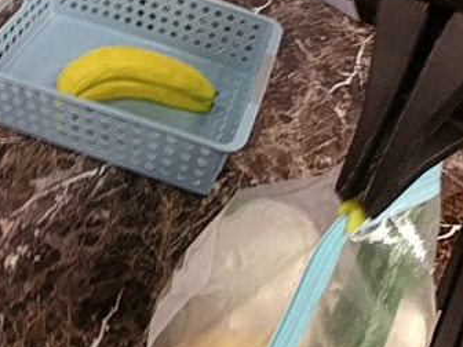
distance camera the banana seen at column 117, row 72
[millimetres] 429 mm
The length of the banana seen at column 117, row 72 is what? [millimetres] 142 mm
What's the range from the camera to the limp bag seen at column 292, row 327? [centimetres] 14 cm
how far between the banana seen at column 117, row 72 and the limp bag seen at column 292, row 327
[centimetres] 35 cm
